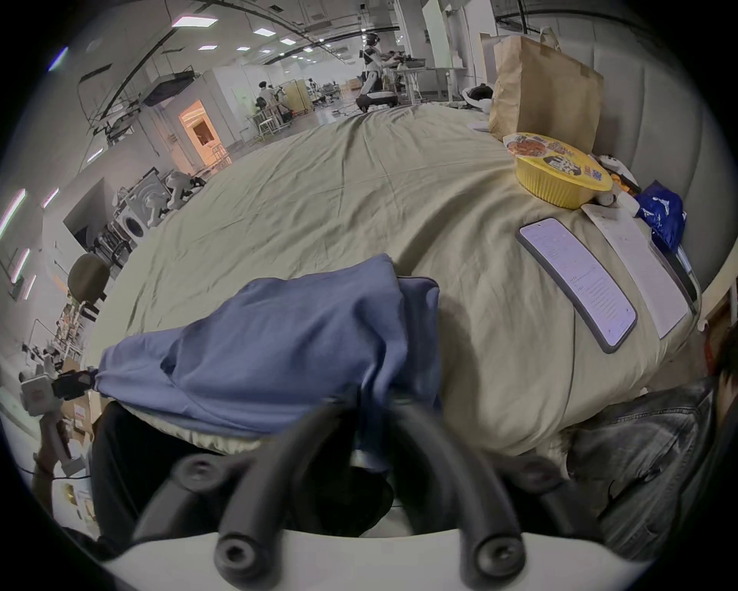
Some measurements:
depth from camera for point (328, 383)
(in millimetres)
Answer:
Roughly 115 mm.
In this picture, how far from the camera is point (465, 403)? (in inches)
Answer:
Roughly 5.1 in.
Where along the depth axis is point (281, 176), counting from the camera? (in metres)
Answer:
Roughly 0.444 m.
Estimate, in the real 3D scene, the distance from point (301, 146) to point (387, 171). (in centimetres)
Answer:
Roughly 45.9 cm.
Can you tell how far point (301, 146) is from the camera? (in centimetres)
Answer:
Roughly 59.2 cm.
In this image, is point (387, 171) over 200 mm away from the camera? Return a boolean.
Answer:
True
